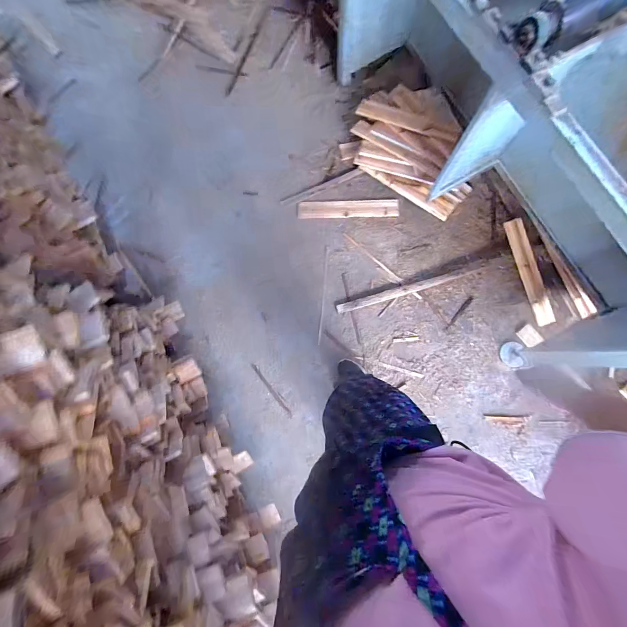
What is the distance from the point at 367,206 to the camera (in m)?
1.436

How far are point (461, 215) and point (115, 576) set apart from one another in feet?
5.396

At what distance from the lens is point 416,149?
1.335m

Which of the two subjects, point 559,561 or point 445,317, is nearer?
point 559,561

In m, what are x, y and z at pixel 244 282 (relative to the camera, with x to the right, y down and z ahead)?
(-0.349, -0.157, 1.477)

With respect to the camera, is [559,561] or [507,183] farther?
[507,183]

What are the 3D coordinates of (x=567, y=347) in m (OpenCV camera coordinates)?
(1.149, 0.156, 1.320)

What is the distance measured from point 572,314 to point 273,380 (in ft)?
4.493

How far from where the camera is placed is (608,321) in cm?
116.0

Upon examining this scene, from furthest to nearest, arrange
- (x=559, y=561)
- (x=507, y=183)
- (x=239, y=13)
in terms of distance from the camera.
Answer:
(x=239, y=13) > (x=507, y=183) > (x=559, y=561)

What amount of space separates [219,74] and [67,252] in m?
1.272

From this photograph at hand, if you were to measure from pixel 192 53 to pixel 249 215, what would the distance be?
1005 millimetres

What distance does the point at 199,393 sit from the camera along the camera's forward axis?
1118 mm

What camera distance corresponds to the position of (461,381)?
4.309 ft

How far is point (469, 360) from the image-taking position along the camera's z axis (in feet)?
4.327

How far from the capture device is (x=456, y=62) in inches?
50.49

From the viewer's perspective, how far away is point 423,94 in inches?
56.07

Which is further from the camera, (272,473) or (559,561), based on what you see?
(272,473)

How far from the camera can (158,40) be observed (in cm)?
158.3

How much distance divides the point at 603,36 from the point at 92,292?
61.60 inches

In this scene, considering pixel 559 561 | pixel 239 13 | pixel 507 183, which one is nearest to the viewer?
pixel 559 561

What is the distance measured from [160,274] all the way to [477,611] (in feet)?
5.291

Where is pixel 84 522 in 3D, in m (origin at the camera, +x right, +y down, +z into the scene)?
(-0.396, 0.361, 0.503)
